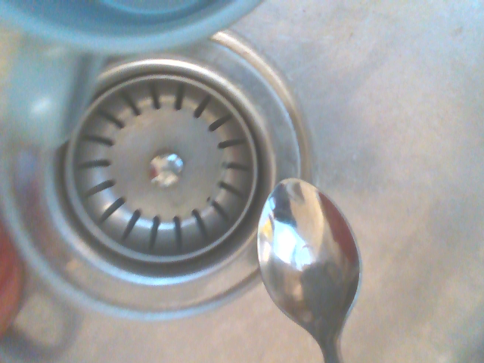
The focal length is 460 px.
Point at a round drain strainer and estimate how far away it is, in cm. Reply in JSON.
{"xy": [162, 160], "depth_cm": 19.7}
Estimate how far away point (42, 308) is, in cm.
19.2
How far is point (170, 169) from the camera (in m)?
0.198
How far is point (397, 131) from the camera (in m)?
0.186
